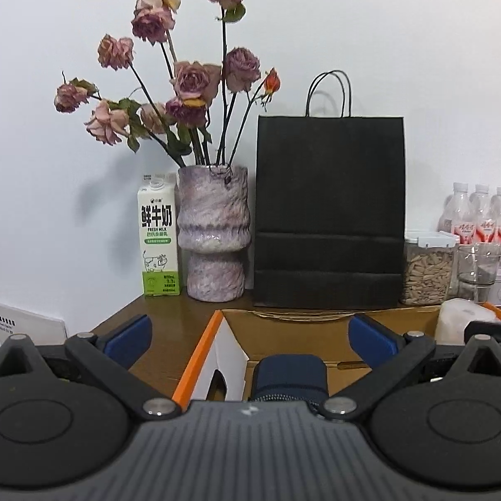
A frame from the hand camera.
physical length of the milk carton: 9.3 in
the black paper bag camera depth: 19.6 in
